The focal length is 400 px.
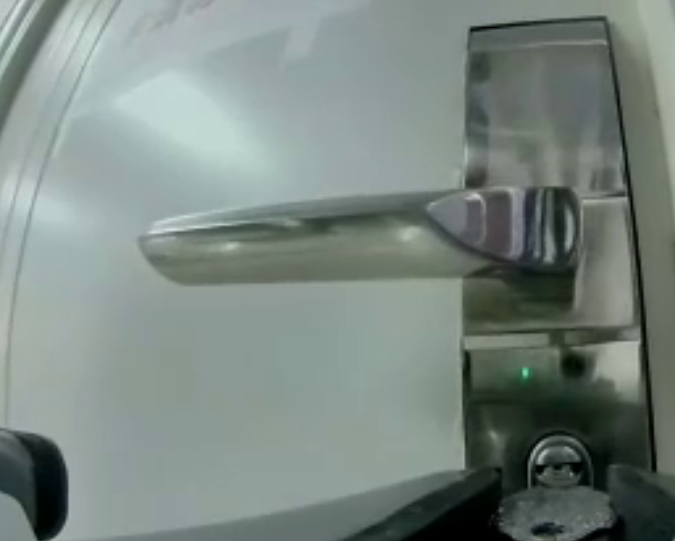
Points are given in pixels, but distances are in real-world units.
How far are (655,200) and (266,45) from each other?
0.796 ft

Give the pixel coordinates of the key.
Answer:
[558,518]

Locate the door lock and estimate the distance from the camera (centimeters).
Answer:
[552, 403], 11.0 centimeters

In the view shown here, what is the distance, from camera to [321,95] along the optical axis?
0.212 metres

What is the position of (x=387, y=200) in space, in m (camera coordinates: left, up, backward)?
(-0.011, 0.017, -0.097)

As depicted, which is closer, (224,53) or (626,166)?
(626,166)

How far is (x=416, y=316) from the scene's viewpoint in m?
0.155

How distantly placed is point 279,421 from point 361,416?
41mm

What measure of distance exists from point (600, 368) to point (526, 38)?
0.151 meters

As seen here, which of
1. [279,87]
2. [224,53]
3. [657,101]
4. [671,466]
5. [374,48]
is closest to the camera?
[671,466]

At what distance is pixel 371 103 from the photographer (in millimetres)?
193

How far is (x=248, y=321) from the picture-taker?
0.200 m

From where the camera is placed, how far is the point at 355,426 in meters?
0.160

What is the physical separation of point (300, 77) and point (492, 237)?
0.181m

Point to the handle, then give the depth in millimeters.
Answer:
[353, 235], 101 millimeters

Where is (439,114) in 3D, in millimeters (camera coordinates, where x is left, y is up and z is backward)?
(-41, 71, -171)

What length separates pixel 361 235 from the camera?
0.100 meters

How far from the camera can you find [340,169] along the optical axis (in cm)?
19.2

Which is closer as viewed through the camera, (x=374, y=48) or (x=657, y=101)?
(x=657, y=101)

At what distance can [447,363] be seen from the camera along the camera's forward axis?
14.4 cm
